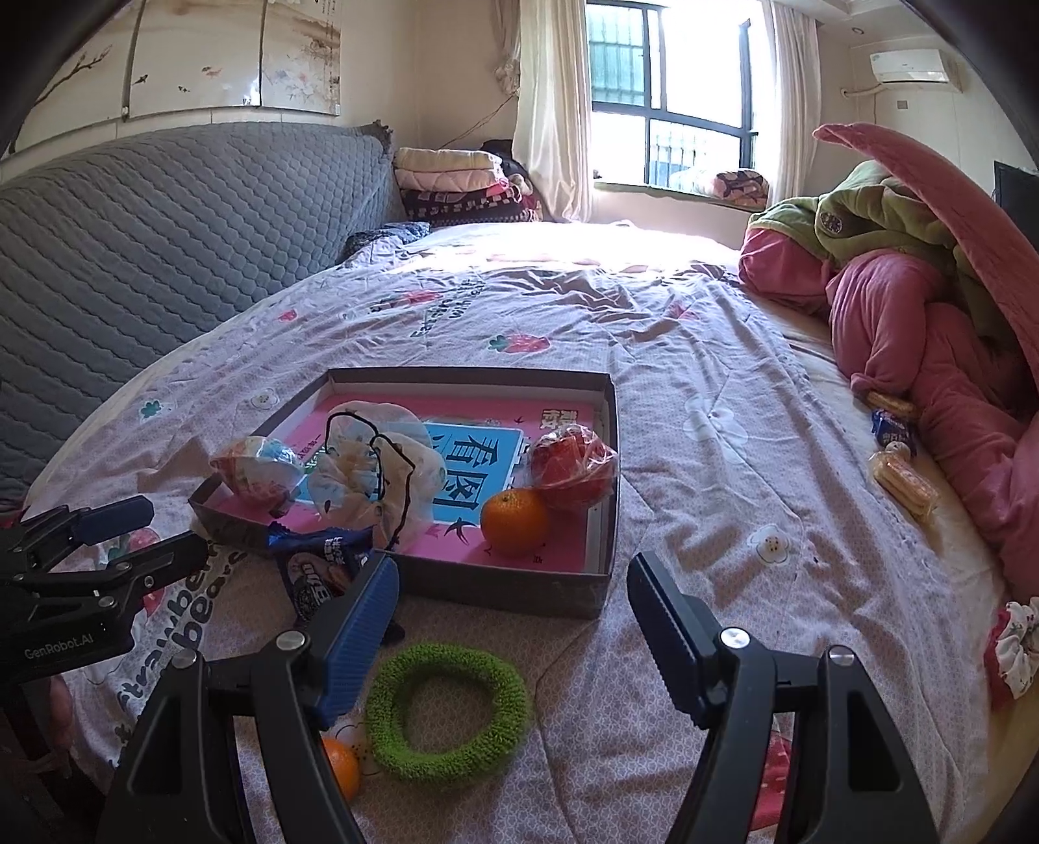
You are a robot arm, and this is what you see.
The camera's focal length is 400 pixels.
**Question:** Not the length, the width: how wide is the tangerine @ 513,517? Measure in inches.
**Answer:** ~1.5 in.

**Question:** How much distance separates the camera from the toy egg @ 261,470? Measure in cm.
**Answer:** ~24.3 cm.

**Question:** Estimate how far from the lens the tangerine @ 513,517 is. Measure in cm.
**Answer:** ~21.2 cm.

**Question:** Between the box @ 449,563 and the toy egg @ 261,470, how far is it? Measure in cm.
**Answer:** ~16.4 cm.

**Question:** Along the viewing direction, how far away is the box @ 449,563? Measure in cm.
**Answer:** ~18.7 cm.

